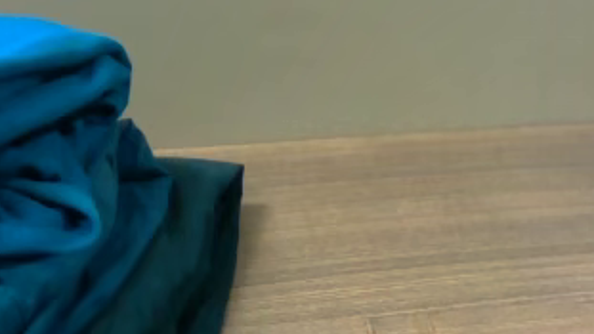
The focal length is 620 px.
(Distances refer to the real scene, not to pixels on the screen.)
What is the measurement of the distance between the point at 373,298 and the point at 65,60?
0.23 metres

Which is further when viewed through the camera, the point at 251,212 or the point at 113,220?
the point at 251,212

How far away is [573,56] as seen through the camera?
60.9cm

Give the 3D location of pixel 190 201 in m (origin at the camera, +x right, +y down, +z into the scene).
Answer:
(-0.068, 0.022, 0.391)

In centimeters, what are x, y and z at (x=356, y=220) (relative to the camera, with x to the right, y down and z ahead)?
(4.5, 4.2, 48.0)

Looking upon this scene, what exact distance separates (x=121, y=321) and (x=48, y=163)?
0.08 metres

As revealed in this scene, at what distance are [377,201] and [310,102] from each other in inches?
5.78

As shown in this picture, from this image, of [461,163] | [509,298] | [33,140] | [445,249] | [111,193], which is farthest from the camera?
[461,163]

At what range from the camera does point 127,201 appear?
35.2cm

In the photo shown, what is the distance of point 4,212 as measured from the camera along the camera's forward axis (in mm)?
269

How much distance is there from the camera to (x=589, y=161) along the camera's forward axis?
0.56m

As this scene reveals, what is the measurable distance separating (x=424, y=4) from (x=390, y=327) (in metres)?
0.32

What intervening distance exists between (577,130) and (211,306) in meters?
0.44

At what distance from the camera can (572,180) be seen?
0.53m

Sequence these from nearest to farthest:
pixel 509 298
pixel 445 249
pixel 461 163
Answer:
pixel 509 298 → pixel 445 249 → pixel 461 163

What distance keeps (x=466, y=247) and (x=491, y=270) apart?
0.097ft

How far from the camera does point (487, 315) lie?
37.4 cm

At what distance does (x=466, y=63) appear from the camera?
1.984 feet

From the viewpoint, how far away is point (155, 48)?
0.57 meters

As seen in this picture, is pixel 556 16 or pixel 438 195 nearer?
pixel 438 195

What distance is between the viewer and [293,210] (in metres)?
0.49

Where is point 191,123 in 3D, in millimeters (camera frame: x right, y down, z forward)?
(-104, -42, 613)

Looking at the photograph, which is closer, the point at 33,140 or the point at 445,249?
the point at 33,140
